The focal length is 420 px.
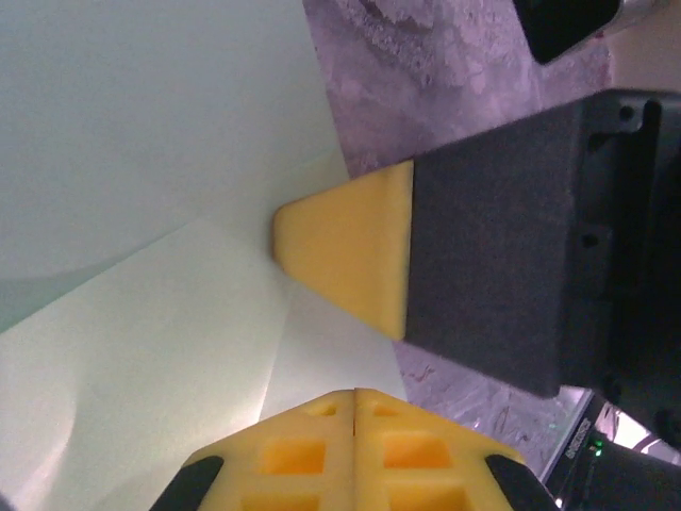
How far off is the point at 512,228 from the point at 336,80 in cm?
6.6

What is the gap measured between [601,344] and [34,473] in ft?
0.372

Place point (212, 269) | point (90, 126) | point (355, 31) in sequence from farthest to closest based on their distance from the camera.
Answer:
point (355, 31), point (212, 269), point (90, 126)

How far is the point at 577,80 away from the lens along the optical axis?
244 mm

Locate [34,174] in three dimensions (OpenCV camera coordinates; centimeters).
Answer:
(-5.3, -1.4, 7.0)

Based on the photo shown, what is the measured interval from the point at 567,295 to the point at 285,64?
83 millimetres

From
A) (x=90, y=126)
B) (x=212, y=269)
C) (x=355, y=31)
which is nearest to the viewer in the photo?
(x=90, y=126)

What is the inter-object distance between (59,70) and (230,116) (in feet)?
0.108

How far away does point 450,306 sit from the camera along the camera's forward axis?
8.0cm

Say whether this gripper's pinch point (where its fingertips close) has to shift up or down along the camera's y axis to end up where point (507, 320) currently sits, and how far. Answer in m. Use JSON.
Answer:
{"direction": "up", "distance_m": 0.023}

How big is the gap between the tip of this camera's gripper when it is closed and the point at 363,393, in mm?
10

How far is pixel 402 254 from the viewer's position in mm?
79

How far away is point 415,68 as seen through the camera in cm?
13.8

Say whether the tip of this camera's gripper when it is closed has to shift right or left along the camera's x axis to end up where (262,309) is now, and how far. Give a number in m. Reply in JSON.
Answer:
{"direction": "left", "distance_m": 0.022}

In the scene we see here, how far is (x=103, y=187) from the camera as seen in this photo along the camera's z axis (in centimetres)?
7.8

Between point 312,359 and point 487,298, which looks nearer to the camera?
point 487,298

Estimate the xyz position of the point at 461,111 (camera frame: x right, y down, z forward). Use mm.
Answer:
(44, -56, 160)

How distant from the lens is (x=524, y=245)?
7.8cm

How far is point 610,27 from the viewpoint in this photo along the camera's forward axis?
10.4cm

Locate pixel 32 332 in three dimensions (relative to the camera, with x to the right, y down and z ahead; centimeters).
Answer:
(-5.5, 1.3, 7.2)

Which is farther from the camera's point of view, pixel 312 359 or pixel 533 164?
pixel 312 359

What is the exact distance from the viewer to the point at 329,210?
89 millimetres

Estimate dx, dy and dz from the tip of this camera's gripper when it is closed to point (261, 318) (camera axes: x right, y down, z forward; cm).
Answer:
(-2.3, -1.9, 1.3)

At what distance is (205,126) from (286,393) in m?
0.072

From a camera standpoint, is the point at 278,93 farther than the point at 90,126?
Yes

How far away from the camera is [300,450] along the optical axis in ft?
0.236
